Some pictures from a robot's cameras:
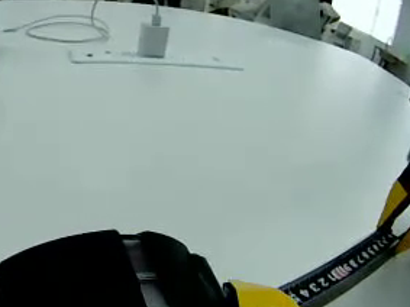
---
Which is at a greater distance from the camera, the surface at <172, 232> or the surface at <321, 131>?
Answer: the surface at <321, 131>
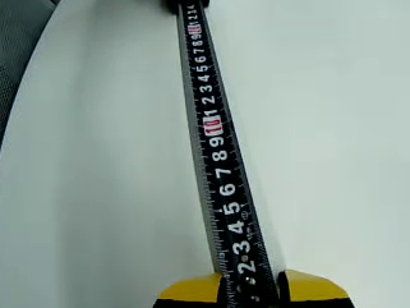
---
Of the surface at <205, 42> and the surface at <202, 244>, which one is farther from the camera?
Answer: the surface at <205, 42>
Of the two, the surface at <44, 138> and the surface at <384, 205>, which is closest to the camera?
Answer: the surface at <384, 205>
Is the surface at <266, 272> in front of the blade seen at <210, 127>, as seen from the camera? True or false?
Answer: true
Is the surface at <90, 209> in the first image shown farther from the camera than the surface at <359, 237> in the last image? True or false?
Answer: true
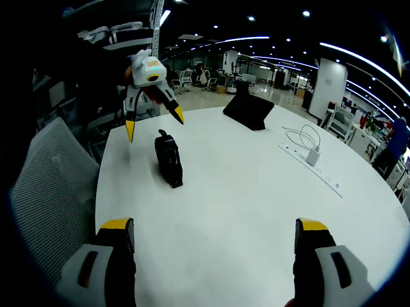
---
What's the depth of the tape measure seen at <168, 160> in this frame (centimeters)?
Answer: approx. 26cm
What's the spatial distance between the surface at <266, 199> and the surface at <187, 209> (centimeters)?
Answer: approx. 17cm
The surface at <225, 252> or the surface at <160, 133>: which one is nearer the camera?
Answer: the surface at <225, 252>
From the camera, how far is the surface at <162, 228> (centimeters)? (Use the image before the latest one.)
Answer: approx. 15cm
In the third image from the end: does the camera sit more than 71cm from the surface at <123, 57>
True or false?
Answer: false
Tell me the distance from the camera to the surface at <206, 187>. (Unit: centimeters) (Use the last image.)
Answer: approx. 29cm
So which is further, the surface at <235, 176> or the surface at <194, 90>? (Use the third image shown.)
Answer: the surface at <194, 90>
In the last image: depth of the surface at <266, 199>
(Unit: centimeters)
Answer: approx. 27cm
